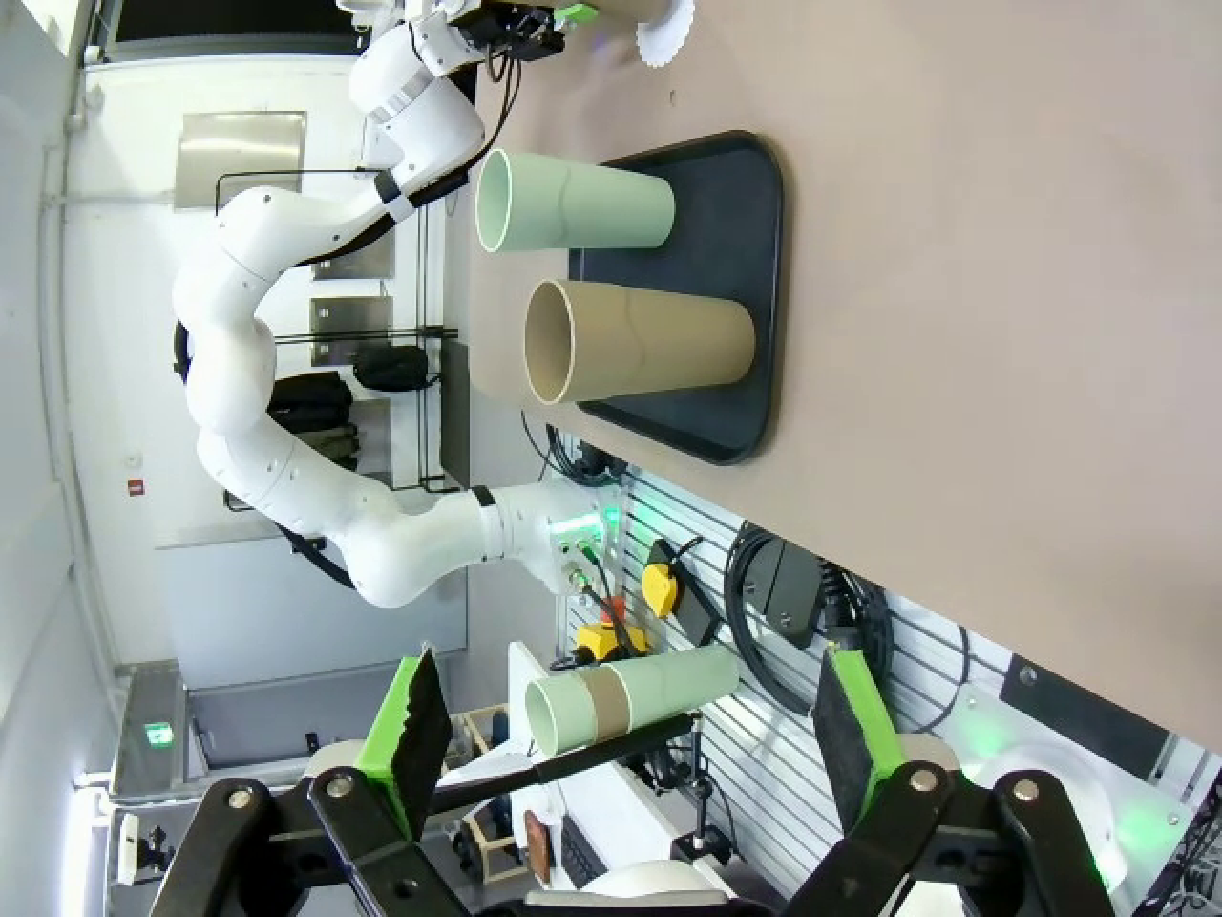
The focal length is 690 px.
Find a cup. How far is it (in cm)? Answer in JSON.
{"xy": [600, 339], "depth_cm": 42.9}
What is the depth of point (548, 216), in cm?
51.4
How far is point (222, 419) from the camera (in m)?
0.729
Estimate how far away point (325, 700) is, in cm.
432.8
